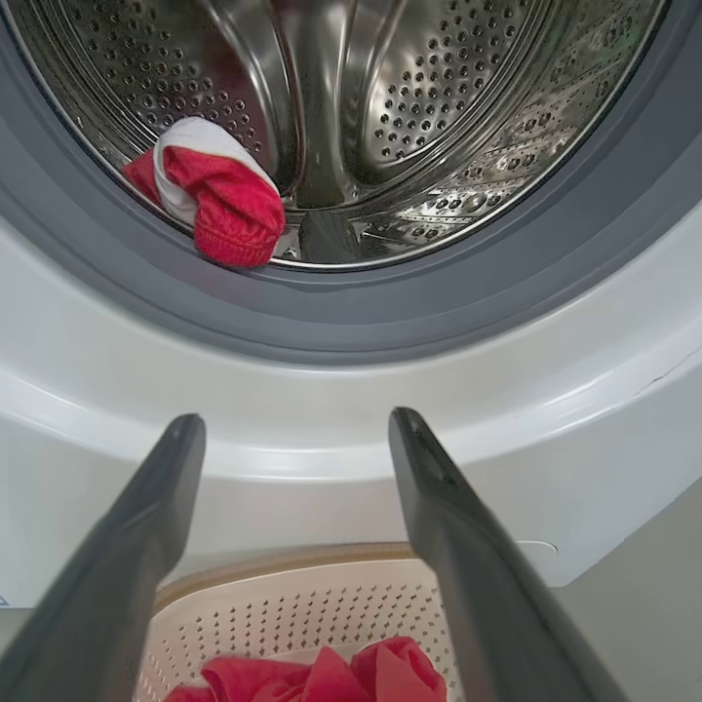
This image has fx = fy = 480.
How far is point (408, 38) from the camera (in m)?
0.44
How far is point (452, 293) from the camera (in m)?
0.24
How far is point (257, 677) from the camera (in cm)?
37.0
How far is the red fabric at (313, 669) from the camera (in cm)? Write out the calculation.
Real span ~ 18.0 cm
Edge pixels: (204, 669), (435, 669)
Span in pixels = 435 - 204 = 231 px
Depth = focal length * real span / span in pixels = 480 * 18.0 / 231 = 37.4 cm
